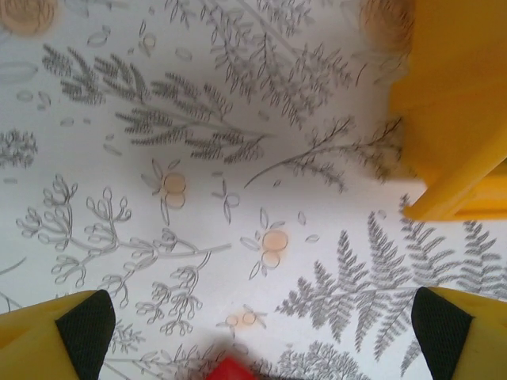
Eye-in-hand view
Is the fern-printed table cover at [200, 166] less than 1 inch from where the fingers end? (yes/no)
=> no
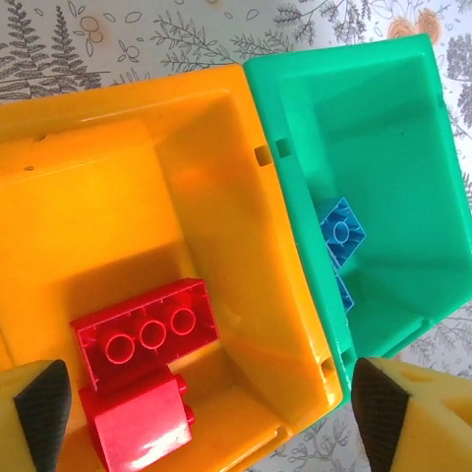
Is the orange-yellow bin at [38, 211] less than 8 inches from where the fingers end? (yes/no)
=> yes
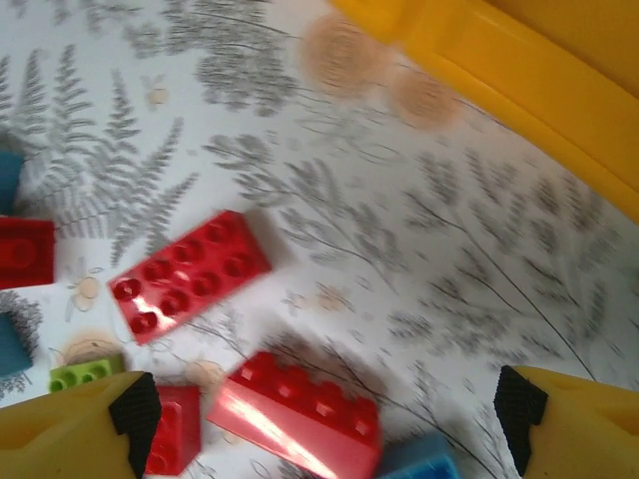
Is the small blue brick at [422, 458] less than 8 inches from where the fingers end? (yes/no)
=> yes
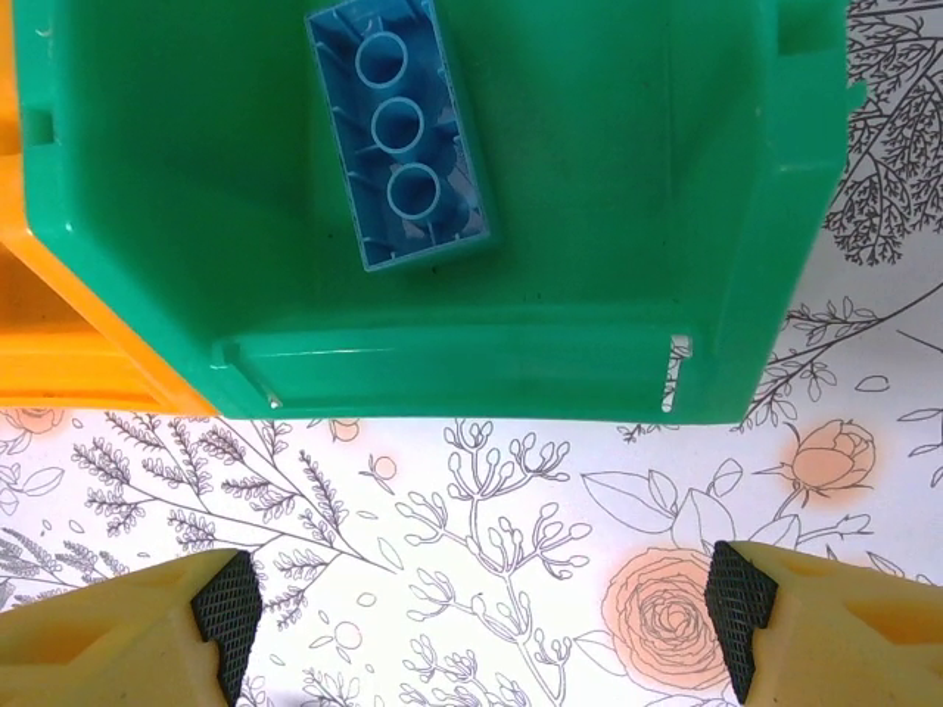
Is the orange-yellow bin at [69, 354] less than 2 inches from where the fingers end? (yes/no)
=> no
